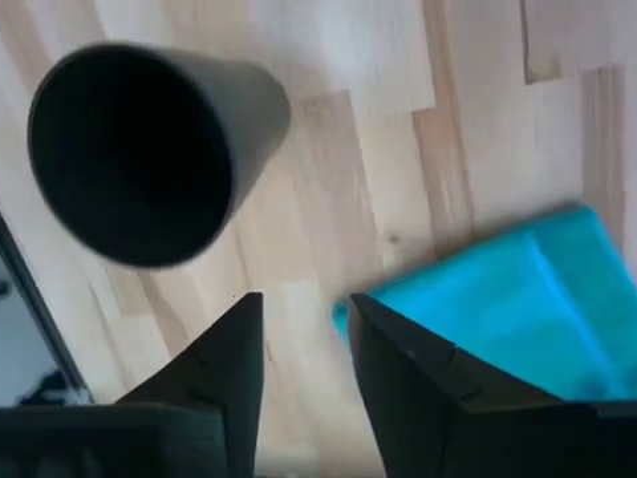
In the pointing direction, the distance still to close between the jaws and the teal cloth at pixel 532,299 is 121 millimetres.
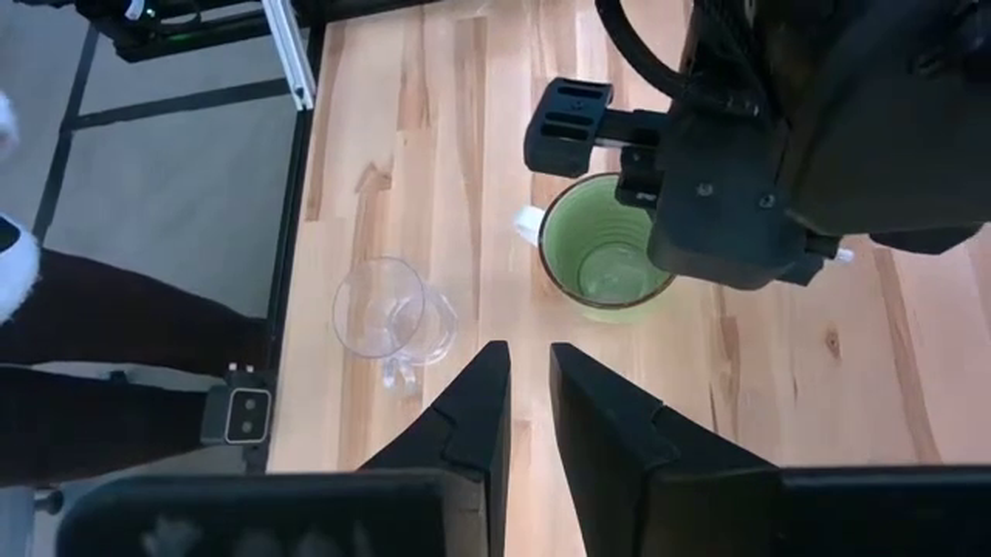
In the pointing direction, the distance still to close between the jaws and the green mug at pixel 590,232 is 246 millimetres.
